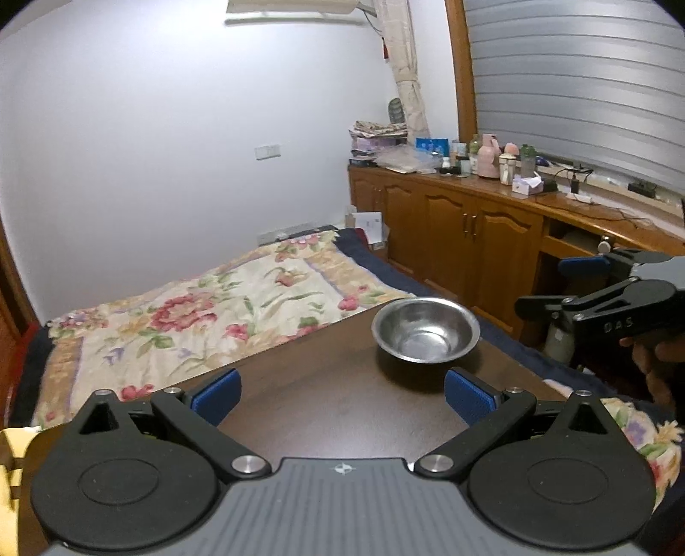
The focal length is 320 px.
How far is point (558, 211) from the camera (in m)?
0.990
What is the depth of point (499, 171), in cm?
142.6
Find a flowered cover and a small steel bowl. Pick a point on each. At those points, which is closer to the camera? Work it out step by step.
Flowered cover: at (158, 338), depth ≈ 91.5 cm
Small steel bowl: at (415, 329), depth ≈ 42.5 cm
Compare the depths: 42.5 < 91.5
Closer to the camera: small steel bowl
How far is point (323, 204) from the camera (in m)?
2.279
